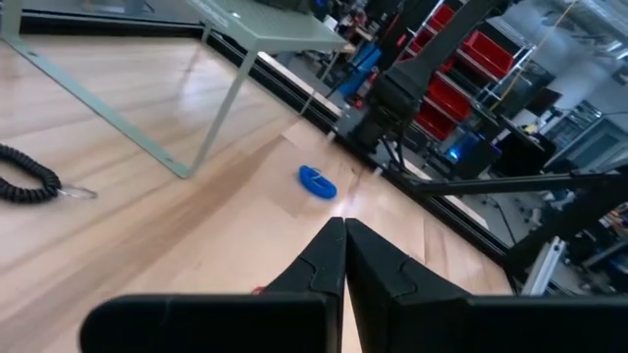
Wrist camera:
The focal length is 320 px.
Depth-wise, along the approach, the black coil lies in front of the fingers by 4 in.
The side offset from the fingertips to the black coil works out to 8 in left.
